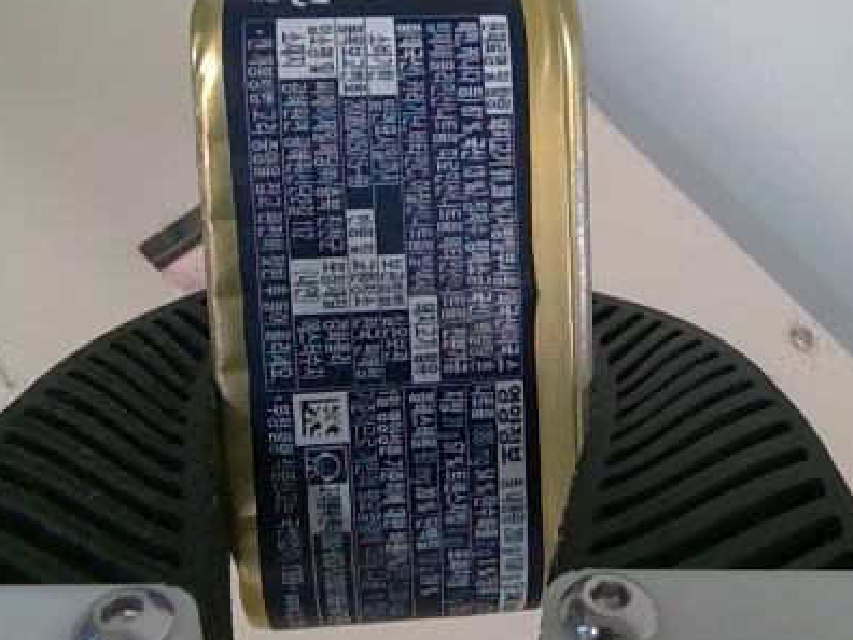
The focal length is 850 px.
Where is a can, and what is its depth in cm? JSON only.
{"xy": [393, 143], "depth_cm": 9.8}
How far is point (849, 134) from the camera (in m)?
0.429
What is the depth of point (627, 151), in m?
0.494
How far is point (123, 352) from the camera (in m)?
0.105
